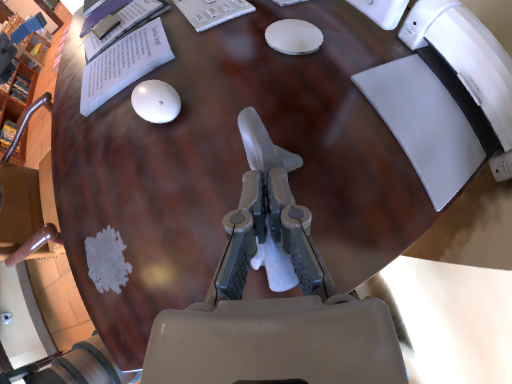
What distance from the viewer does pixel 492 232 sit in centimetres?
15.5

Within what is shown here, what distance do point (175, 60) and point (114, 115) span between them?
13.5 centimetres

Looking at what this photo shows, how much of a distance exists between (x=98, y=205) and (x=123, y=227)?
63 mm

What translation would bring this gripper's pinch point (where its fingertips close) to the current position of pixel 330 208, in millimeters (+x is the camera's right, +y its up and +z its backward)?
(76, -16, -89)

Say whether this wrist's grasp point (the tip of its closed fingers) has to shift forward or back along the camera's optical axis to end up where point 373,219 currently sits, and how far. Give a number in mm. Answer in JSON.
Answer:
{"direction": "forward", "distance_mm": 82}

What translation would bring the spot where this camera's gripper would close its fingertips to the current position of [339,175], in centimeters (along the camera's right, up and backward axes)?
(8.9, 2.2, -9.5)

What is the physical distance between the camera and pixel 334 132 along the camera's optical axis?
24.0 cm

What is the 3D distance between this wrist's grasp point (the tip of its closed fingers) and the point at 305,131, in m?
0.141

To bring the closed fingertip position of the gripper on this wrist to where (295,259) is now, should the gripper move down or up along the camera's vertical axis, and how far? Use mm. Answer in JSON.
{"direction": "down", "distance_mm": 28}

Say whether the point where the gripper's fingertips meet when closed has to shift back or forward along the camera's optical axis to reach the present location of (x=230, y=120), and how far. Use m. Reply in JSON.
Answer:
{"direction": "forward", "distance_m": 0.119}

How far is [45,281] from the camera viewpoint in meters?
1.041

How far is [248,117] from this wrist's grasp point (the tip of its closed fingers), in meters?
0.070

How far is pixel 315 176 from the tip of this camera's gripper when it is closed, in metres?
0.116

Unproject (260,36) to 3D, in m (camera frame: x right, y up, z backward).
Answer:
(0.007, 0.251, -0.280)

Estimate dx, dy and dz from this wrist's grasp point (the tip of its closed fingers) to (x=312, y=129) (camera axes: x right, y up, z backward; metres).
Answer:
(0.061, 0.078, -0.107)

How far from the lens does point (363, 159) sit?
0.231m

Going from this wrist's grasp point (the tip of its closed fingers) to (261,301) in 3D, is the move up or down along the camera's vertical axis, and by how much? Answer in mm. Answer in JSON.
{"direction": "down", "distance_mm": 31}

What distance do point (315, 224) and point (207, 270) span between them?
0.131m

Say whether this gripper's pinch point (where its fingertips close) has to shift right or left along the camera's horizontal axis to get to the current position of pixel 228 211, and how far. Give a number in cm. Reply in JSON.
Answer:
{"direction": "left", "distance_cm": 3.8}

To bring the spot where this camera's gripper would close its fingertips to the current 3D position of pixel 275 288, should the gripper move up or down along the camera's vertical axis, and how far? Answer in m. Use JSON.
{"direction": "down", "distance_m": 0.067}
